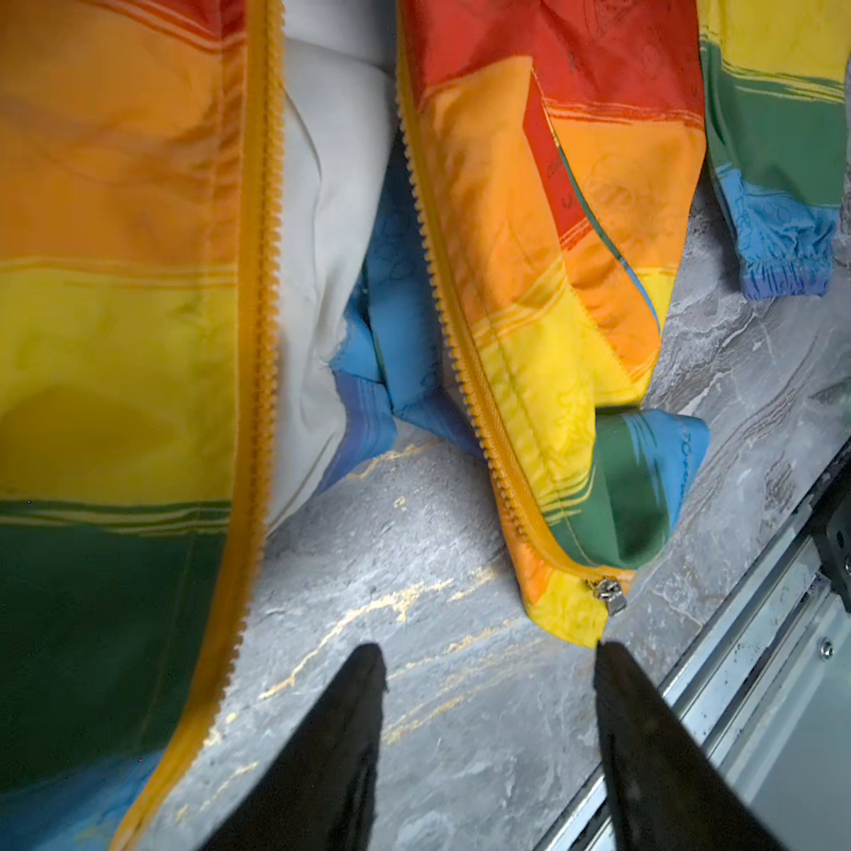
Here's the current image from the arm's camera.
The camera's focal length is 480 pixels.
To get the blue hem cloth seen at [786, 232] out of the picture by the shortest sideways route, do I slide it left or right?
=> right
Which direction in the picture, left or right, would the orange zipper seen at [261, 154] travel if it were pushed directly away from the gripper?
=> left
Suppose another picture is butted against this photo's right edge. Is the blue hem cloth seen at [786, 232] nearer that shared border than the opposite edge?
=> yes
